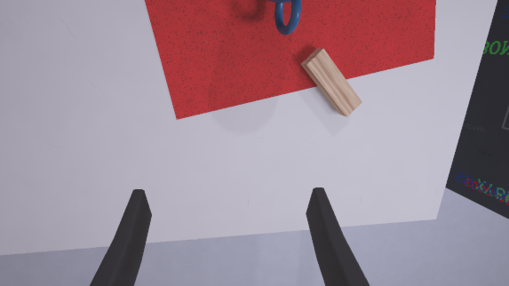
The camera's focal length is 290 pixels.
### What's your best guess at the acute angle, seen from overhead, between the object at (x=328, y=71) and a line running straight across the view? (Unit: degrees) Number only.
49

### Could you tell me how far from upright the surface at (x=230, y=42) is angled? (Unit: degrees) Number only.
90

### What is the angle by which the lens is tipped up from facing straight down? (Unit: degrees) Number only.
23

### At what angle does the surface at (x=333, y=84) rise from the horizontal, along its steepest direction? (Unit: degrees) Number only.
0

